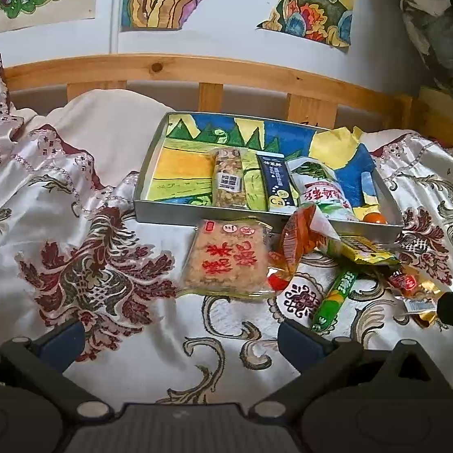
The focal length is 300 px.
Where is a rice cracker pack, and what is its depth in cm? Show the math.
Position in the image: (227, 263)
Edges: (186, 259), (269, 259)
Size in pixels = 269 - 186 = 83 px
True size ≈ 7.7 cm
Distance from the camera = focal length · true size / size in pixels = 300 · 7.7 / 83 = 27.8 cm
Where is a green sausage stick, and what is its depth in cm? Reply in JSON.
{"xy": [337, 296], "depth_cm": 24.3}
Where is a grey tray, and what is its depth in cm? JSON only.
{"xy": [163, 214], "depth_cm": 35.1}
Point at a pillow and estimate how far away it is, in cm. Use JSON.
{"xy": [106, 129], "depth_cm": 46.2}
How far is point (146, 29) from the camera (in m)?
0.500
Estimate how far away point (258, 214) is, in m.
0.332
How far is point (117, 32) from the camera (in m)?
0.498
